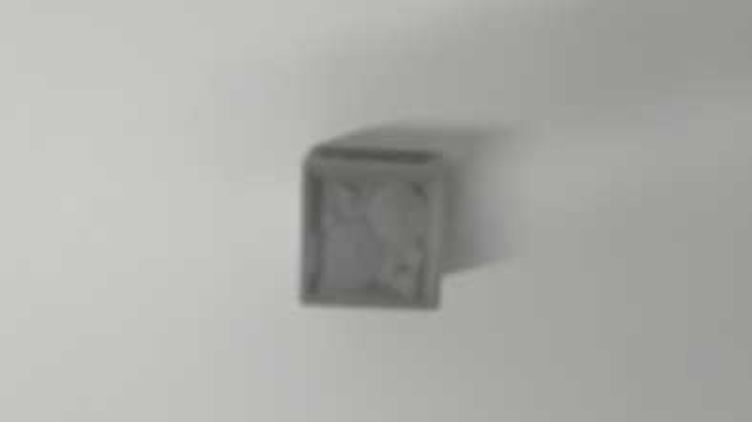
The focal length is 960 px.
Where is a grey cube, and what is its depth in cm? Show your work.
Position in the image: (375, 201)
Edges: (304, 224), (445, 230)
Span in pixels = √((445 - 304)² + (230 - 224)²) = 141 px
Real span ≈ 5.2 cm
Distance from the camera = focal length · real span / span in pixels = 960 · 5.2 / 141 = 35.4 cm
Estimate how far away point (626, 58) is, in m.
0.388
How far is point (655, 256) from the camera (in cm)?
41.0
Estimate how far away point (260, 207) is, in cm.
40.6
